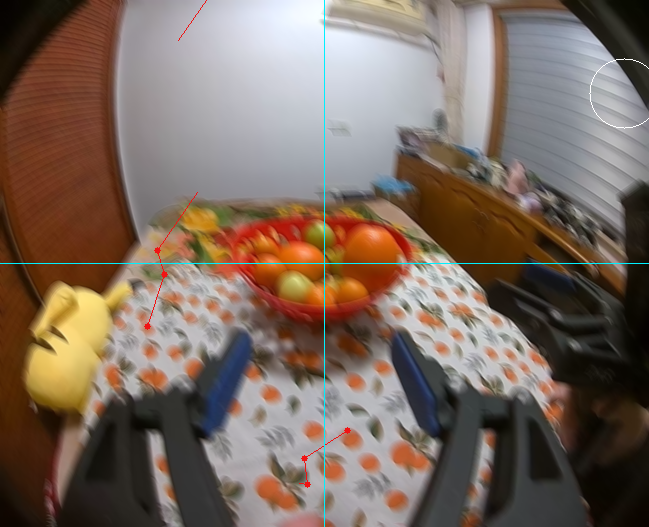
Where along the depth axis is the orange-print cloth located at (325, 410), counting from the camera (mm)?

I'd estimate 245 mm.

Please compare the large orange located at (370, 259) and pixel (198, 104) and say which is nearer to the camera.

Going with the large orange located at (370, 259).

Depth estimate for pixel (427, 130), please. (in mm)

That's 1837 mm.

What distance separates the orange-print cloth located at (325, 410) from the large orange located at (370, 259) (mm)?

approx 181 mm

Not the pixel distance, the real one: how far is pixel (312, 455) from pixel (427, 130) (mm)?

I'd say 2380 mm.

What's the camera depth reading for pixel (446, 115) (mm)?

About 1656 mm from the camera.

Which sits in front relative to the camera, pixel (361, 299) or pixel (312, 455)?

It's pixel (312, 455).

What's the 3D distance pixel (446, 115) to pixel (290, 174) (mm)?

Just about 1508 mm.

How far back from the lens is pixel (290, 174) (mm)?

Depth: 2084 mm.

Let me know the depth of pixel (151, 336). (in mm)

Pixel (151, 336) sits about 304 mm away.

